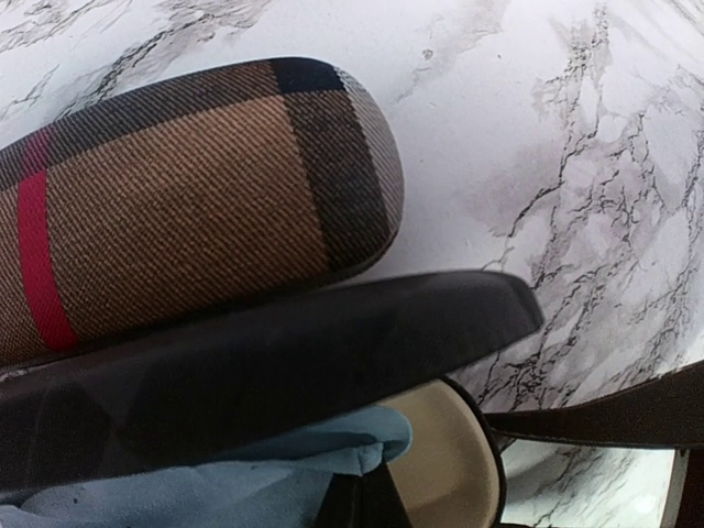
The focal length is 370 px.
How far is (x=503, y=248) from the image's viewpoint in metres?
0.120

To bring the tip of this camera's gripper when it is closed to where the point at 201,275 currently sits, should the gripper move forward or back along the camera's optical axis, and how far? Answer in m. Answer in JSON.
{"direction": "back", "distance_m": 0.024}

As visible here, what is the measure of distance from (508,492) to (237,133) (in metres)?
0.140

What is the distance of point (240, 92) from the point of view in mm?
76

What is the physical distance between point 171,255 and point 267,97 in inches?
1.61

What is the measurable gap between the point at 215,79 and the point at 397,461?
0.376ft

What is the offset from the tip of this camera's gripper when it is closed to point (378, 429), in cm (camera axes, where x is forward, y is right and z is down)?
(0.1, 0.4, -1.1)

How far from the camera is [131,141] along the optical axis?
6.8cm

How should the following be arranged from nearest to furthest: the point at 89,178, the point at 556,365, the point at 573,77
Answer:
1. the point at 89,178
2. the point at 556,365
3. the point at 573,77

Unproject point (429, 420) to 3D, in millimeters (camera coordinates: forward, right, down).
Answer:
(99, 20, 43)

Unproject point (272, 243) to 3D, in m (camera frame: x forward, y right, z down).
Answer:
(0.072, -0.017, -0.006)

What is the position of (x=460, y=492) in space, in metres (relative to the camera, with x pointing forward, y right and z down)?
(0.093, 0.030, 0.065)

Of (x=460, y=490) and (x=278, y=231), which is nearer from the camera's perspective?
(x=278, y=231)

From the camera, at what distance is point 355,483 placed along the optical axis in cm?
7.4

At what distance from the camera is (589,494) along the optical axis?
11.4cm

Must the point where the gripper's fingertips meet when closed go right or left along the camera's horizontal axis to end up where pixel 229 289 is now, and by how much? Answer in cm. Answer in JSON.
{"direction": "left", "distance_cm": 2.7}

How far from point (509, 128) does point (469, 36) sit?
46 mm

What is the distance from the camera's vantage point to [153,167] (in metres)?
0.068

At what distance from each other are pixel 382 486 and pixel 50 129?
0.119 meters

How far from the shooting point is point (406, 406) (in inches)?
3.97

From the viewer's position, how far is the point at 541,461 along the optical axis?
113mm

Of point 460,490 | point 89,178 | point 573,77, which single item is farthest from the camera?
point 573,77

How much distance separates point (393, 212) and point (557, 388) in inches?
3.59

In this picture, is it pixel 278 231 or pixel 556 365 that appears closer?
pixel 278 231

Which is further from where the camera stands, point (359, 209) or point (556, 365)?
point (556, 365)

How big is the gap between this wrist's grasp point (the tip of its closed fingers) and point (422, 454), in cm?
1.9

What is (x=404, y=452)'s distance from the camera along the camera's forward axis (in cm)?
9.8
